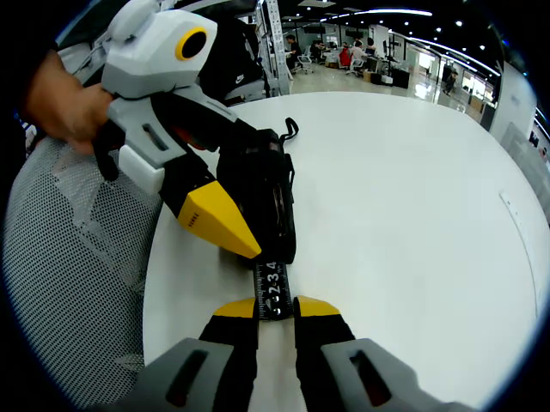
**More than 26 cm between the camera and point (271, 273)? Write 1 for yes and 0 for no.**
0

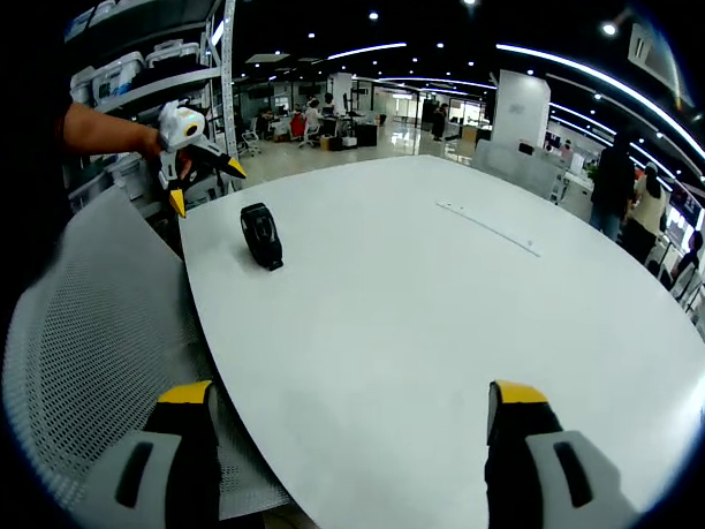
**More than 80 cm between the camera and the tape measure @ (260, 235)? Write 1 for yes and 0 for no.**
0

